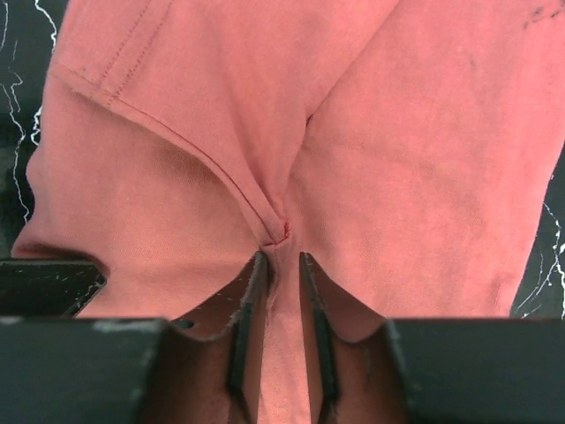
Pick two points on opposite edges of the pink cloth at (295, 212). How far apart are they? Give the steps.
Real span ≈ 21.8 cm
Edges: (34, 212), (539, 212)
Span in pixels = 539 - 34 = 505 px
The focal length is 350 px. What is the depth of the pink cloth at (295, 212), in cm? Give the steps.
Distance = focal length · real span / span in pixels = 350 · 21.8 / 505 = 15.1 cm
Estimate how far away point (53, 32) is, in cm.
14.3
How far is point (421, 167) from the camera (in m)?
0.15
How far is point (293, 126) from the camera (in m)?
0.14
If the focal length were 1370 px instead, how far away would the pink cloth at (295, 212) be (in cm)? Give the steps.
Distance = focal length · real span / span in pixels = 1370 · 21.8 / 505 = 59.1 cm
